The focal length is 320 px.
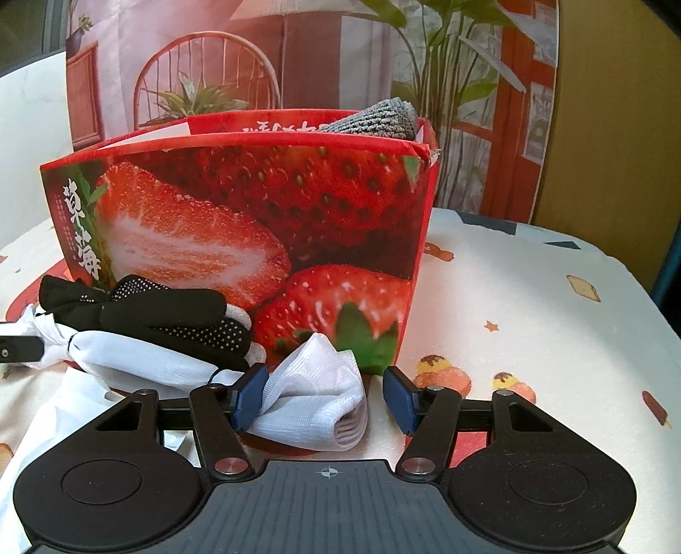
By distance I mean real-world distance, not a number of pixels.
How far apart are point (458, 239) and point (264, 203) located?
27.7cm

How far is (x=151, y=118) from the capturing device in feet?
1.966

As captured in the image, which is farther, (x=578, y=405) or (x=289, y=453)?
(x=578, y=405)

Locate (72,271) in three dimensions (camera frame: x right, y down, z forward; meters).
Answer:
(-0.246, -0.025, 0.235)

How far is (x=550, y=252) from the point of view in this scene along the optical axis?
13.49 inches

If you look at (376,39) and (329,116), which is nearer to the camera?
(329,116)

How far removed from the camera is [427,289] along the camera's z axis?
10.36 inches

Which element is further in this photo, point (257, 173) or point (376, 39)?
point (376, 39)

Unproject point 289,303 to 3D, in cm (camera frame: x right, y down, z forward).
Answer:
(-2.1, 0.3, 17.1)

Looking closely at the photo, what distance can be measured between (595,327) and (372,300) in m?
0.237

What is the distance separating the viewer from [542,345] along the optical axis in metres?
0.204

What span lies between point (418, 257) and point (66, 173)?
9.91 inches

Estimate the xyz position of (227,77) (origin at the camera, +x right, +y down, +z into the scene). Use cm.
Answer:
(-20.4, -44.9, 51.6)

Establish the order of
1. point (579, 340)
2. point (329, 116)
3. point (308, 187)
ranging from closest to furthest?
point (308, 187)
point (579, 340)
point (329, 116)

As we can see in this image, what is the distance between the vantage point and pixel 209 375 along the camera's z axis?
0.511 ft

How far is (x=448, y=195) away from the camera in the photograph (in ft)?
1.806

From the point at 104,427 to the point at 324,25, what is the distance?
0.637 metres

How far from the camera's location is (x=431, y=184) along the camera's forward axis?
124 mm

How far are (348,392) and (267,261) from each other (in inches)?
3.00

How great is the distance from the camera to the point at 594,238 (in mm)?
431

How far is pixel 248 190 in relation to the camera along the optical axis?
0.138m

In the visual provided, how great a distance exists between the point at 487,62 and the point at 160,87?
689 mm

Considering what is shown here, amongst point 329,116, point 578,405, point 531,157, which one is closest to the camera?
point 578,405
